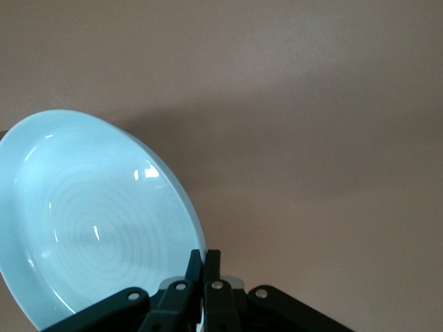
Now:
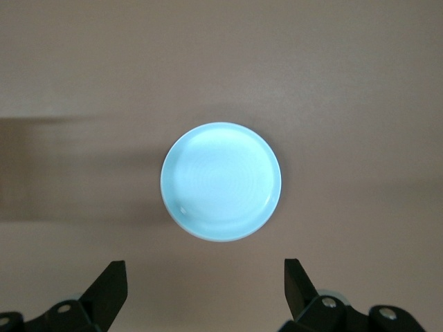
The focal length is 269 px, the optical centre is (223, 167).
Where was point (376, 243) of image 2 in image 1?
[394, 196]
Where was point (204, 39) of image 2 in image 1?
[198, 17]
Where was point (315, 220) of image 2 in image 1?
[332, 183]
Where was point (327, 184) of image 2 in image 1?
[341, 146]
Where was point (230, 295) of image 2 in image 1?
[259, 260]
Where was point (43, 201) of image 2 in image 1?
hidden
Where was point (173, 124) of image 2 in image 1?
[181, 110]
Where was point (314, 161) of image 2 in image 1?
[326, 126]
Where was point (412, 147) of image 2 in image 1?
[427, 97]
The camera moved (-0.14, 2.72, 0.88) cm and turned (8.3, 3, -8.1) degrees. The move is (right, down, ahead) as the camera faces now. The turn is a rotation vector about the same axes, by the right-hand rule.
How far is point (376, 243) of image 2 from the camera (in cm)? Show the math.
In image 1: (394, 196)
Lens distortion: small
Corrected for the turn = (394, 196) rotated by (-8.3, -3, 8.1) degrees = (372, 258)
Parallax in y = 258 - 243 = 15 px
Pixels from centre = 258 - 167 = 91 px
Depth = (focal length * move down - pixels from centre * move ahead) / parallax = (269 * 2.72 - 91 * 0.88) / 15 = (731.68 - 80.08) / 15 = 651.6 / 15 = 43.4 cm
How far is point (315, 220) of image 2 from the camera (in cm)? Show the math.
In image 1: (332, 183)
Lens distortion: small
Corrected for the turn = (332, 183) rotated by (-8.3, -3, 8.1) degrees = (312, 236)
Parallax in y = 236 - 220 = 16 px
Pixels from centre = 236 - 167 = 69 px
Depth = (focal length * move down - pixels from centre * move ahead) / parallax = (269 * 2.72 - 69 * 0.88) / 16 = (731.68 - 60.72) / 16 = 670.96 / 16 = 41.9 cm
